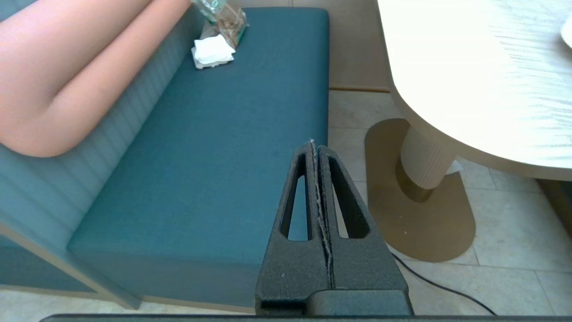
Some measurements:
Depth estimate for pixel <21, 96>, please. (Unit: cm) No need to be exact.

46 cm

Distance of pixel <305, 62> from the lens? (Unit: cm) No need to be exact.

102 cm

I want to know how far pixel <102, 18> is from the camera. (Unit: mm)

593 mm

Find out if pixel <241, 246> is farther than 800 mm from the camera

No

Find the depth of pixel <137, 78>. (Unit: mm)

804 mm

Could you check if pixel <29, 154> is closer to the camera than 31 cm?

No

